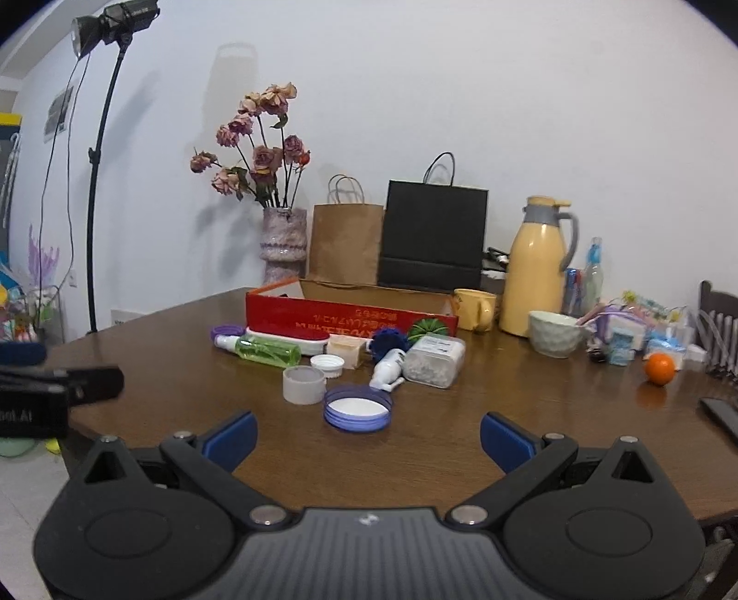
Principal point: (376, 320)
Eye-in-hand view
From the gripper camera's point of view, where exactly is the grey cup? Please answer with x, y, z in metres using the axes x forward, y left, z up.
(0.332, 0.066, -0.050)

Roughly where is the purple-rimmed lid relative to the camera, in metres? Use x forward, y left, z up for the axes and give x, y, z.
(0.309, 0.012, -0.070)

